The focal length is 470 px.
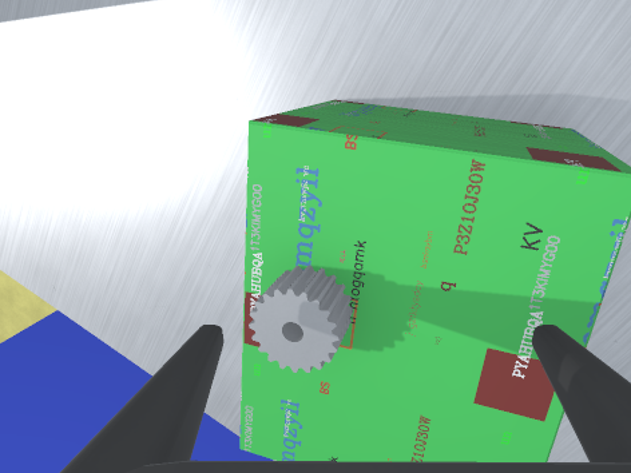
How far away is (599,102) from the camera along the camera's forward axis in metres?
0.185

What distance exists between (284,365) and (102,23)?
8.12 inches

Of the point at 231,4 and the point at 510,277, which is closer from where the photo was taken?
the point at 510,277

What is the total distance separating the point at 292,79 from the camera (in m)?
0.221

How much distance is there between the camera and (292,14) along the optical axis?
21.1 cm

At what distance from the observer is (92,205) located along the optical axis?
28.5 cm

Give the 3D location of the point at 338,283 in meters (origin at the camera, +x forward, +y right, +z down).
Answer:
(0.144, 0.007, 0.015)

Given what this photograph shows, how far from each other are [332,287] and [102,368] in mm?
649

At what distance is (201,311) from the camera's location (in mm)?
286

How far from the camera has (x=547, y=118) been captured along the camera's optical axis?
0.193 m

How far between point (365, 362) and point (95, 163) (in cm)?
20.6

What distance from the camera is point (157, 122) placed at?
0.252 meters

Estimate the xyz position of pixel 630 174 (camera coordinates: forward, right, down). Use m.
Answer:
(0.110, 0.076, -0.015)

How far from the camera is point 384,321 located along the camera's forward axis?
14.3 cm

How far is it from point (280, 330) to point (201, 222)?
0.144m
